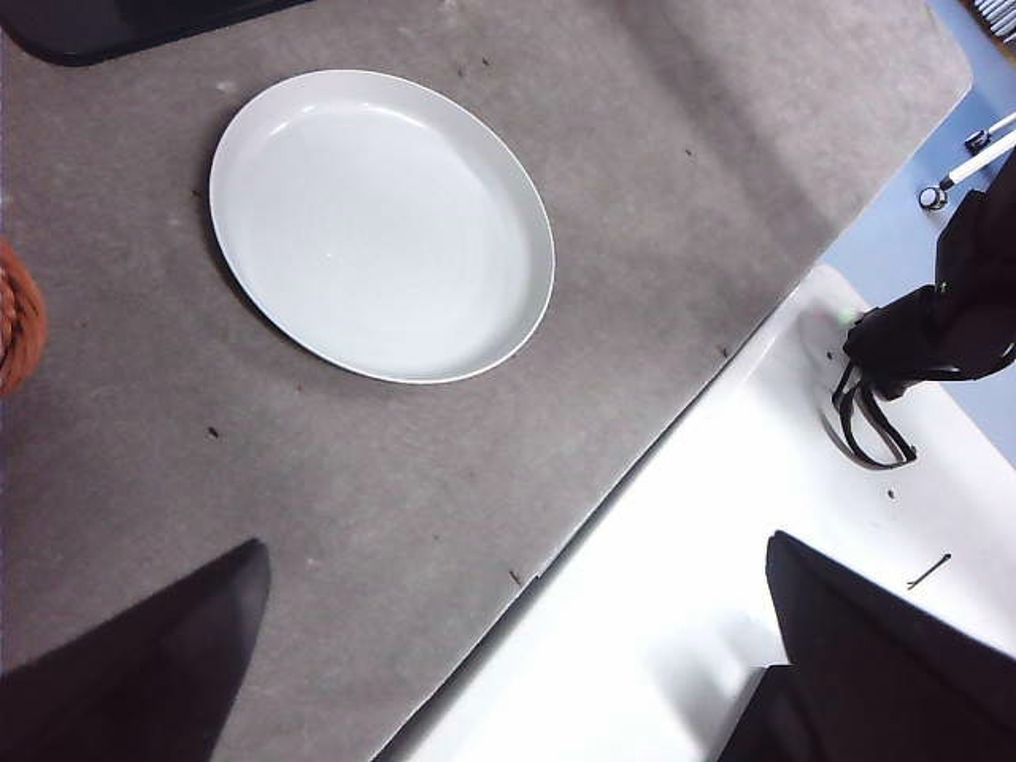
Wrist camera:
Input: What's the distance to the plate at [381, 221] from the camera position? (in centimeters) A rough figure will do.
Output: 40 cm
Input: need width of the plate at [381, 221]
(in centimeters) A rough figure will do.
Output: 19 cm
